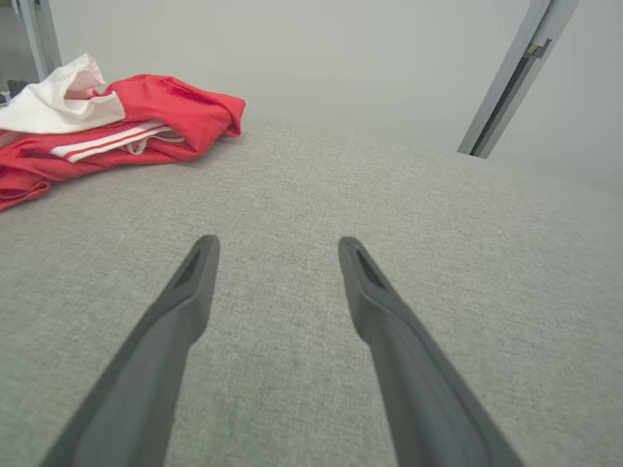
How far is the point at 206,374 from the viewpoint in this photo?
14.6 centimetres

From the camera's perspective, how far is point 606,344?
0.654ft

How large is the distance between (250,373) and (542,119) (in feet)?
2.52

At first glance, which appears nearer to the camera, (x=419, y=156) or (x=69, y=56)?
(x=419, y=156)

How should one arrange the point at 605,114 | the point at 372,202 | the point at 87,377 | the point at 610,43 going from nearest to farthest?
the point at 87,377 → the point at 372,202 → the point at 610,43 → the point at 605,114

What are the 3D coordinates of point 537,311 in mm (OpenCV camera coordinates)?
(142, 49, 209)

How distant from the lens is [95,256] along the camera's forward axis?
0.18m

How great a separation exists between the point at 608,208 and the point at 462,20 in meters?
0.42

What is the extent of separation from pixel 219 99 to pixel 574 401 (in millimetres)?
328

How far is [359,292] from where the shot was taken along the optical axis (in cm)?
8.2

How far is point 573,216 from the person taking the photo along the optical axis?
0.32 meters

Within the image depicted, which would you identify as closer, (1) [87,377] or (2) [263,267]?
(1) [87,377]

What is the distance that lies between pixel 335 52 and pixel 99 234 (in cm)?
59.8

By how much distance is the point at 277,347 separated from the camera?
0.16 metres

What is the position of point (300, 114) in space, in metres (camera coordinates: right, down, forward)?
(-0.027, -0.272, 0.720)

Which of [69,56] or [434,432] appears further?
[69,56]

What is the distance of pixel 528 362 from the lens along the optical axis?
7.11 inches

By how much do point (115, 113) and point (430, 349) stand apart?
0.28 metres

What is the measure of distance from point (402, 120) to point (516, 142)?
0.809 feet

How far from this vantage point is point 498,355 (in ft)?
0.59

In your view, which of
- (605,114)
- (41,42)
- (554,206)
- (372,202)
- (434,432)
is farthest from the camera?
(41,42)

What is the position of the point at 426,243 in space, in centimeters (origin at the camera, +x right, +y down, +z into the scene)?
(8.4, 0.7, 24.0)

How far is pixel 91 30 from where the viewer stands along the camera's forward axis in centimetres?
67.1
